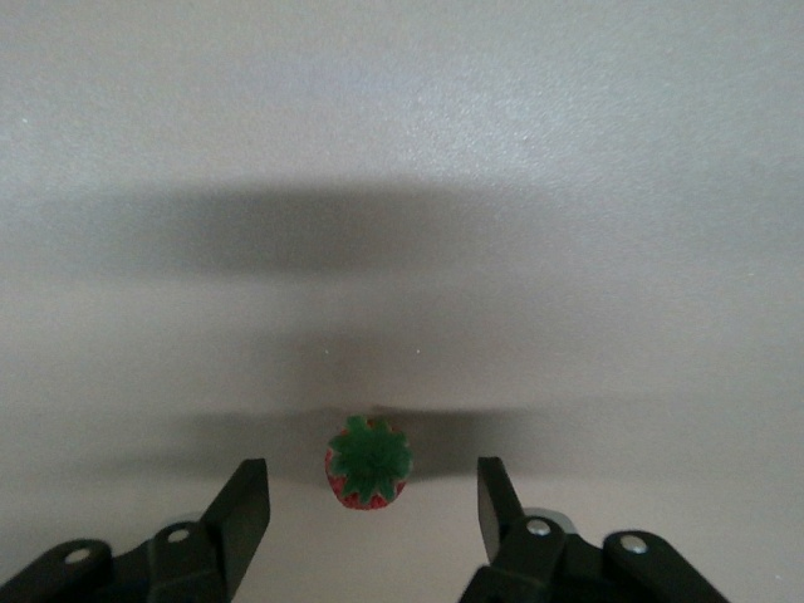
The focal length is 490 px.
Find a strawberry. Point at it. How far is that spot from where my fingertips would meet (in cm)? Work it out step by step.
Where the fingertips would meet: pixel (373, 480), depth: about 16.4 cm
Strawberry: pixel (367, 461), depth: about 17.4 cm
Ahead = object depth - fingertip depth = 17.4 - 16.4 = 1.0 cm
Right of the fingertips: about -0.3 cm
Down from the fingertips: about -0.3 cm
Total distance = sqrt(ahead^2 + right^2 + down^2) = sqrt(1.0^2 + (-0.3)^2 + (-0.3)^2) = 1.1 cm
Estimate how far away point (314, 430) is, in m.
0.187
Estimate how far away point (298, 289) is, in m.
0.172
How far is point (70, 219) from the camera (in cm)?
16.7
